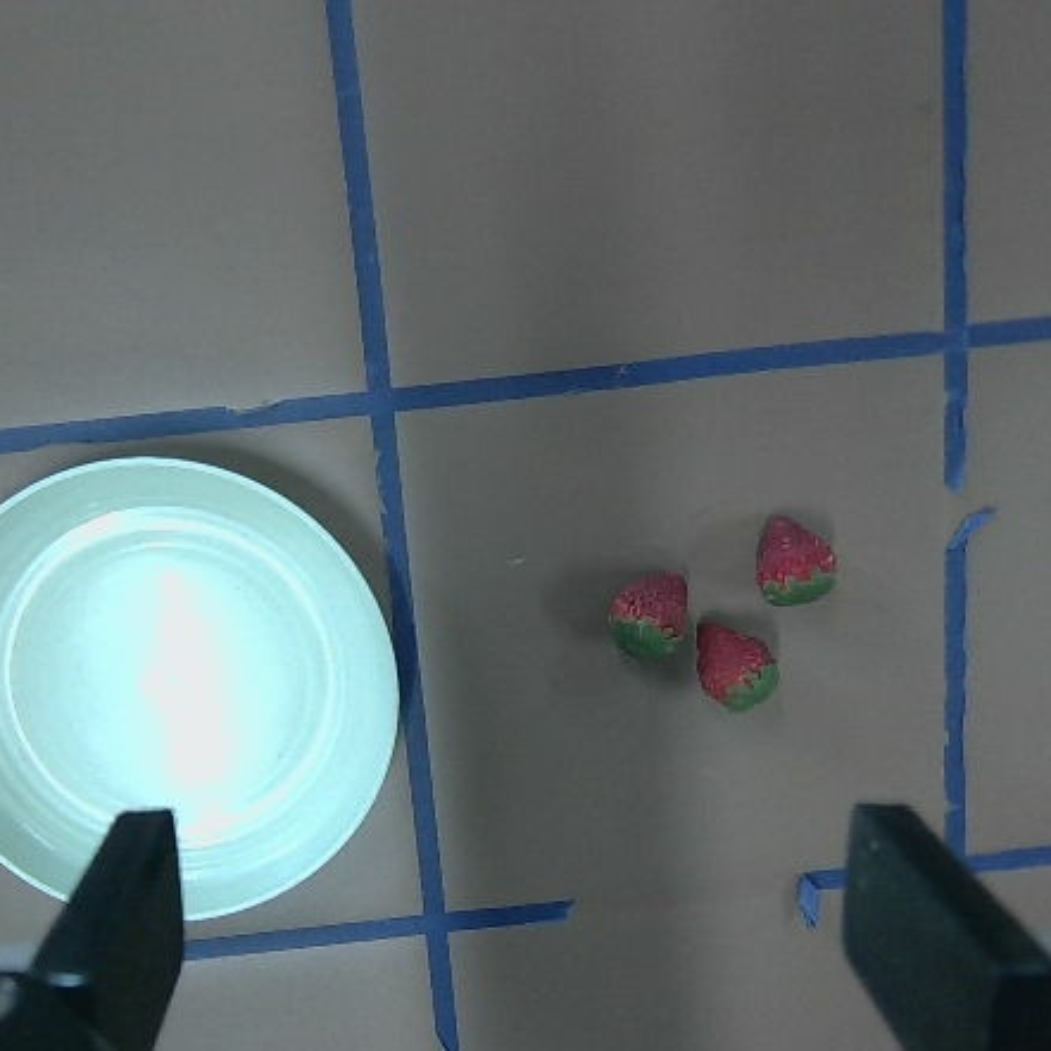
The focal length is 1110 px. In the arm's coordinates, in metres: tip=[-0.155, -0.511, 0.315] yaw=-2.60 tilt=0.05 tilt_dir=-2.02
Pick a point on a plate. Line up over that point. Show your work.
Plate: at (150, 636)
Spot straight below the gripper: (442, 528)
Gap right in the image ≈ -0.124 m
Gap up in the image ≈ -0.041 m
Image right, in the arm's axes = (cos(yaw), sin(yaw)) = (cos(-2.60), sin(-2.60)) = (-0.857, -0.516)
Image up, in the arm's axes = (-sin(yaw), cos(yaw)) = (0.516, -0.857)
Move = gap right × image right + gap up × image up = -0.124 × (-0.857, -0.516) + (-0.041) × (0.516, -0.857) = (0.085, 0.099) m
New position = tip + move = (-0.155, -0.511) + (0.085, 0.099) = (-0.070, -0.412) m
Distance to move = √(0.085² + 0.099²) = 0.130 m
Already lined up (within 0.02 m)? 0.130 ≥ 0.02, so no
